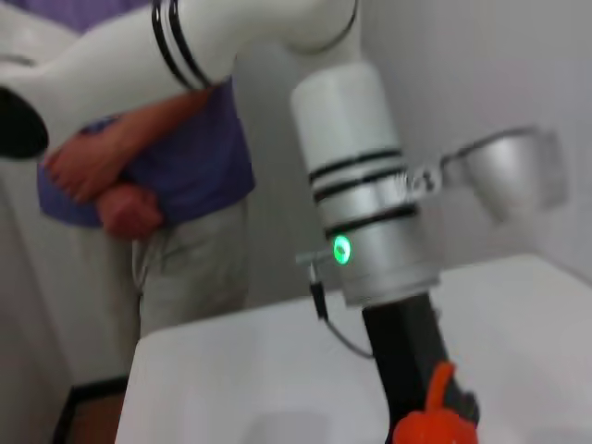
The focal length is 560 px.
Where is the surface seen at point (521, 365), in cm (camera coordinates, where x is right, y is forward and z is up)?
(22.0, 56.9, -14.3)

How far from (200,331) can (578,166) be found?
508 mm

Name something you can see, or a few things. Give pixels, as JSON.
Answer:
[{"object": "purple shirt", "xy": [177, 157]}, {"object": "orange", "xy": [435, 420]}]

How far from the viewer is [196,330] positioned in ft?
2.43

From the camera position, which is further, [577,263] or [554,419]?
[577,263]

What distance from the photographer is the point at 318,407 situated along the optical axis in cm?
55.0

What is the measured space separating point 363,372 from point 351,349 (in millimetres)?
32

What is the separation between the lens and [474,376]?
1.847ft

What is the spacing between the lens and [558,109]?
2.199ft

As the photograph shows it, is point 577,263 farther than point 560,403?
Yes

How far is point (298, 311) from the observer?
0.75m

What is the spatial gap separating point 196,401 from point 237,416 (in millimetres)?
58

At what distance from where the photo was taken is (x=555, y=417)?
1.608 ft

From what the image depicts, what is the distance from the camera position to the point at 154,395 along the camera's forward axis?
0.61m

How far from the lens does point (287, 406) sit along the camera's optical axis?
21.96 inches

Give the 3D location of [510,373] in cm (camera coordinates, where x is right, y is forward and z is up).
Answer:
(20.6, 55.9, -14.9)

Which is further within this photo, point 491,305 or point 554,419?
point 491,305

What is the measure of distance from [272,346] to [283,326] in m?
0.05
